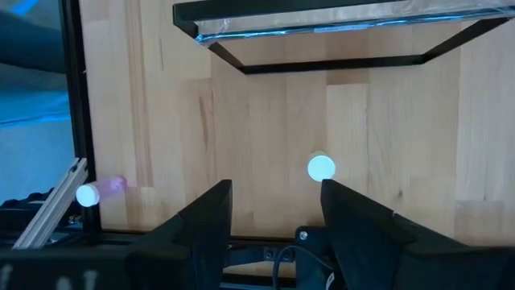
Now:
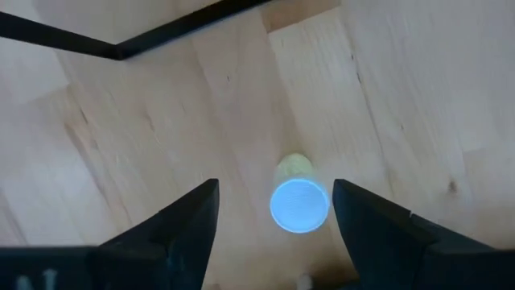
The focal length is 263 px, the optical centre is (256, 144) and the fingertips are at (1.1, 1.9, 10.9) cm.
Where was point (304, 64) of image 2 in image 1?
[340, 106]
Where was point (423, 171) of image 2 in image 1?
[387, 181]
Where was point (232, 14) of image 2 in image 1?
[311, 70]
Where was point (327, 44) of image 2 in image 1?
[355, 100]
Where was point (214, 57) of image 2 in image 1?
[294, 89]
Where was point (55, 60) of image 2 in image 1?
[209, 60]
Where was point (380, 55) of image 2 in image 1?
[380, 114]
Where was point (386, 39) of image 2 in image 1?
[386, 107]
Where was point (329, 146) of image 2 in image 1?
[340, 152]
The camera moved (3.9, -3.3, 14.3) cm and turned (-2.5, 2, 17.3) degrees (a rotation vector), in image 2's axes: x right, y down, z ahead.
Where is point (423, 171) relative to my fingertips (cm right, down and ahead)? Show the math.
In image 1: (387, 181)
Lens distortion: small
Without the rotation = (387, 181) rotated by (2.5, -2, -17.3) degrees = (379, 131)
Parallax in x = 379 - 423 = -44 px
Pixels from centre = 379 - 256 = 123 px
Depth = (focal length * move right - pixels from centre * move ahead) / parallax = (263 * 3.9 - 123 * 14.3) / (-44) = (1025.7 - 1758.9) / (-44) = -733.2 / (-44) = 16.7 cm
Right of the camera ~ 10.8 cm
Down from the camera ~ 1.8 cm
From the fingertips = (right, down, depth) - fingertips = (10.8, 1.8, 16.7) - (1.1, 1.9, 10.9) = (9.7, -0.1, 5.8) cm
Between the fingers? no
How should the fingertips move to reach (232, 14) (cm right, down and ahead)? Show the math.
In image 1: (311, 70)
Lens distortion: small
Without the rotation = (311, 70) rotated by (2.5, -2, -17.3) degrees = (276, 46)
Parallax in x = 276 - 232 = 44 px
Pixels from centre = 276 - 256 = 20 px
Depth = (focal length * move right - pixels from centre * move ahead) / parallax = (263 * 3.9 - 20 * 14.3) / 44 = (1025.7 - 286) / 44 = 739.7 / 44 = 16.8 cm
Right of the camera = (x - centre x) * depth / focal length = (232 - 256) * 16.8 / 263 = -1.5 cm
Down from the camera = (y - centre y) * depth / focal length = (14 - 144) * 16.8 / 263 = -8.3 cm
From the fingertips = (right, down, depth) - fingertips = (-1.5, -8.3, 16.8) - (1.1, 1.9, 10.9) = (-2.6, -10.2, 5.9) cm
Between the fingers? no
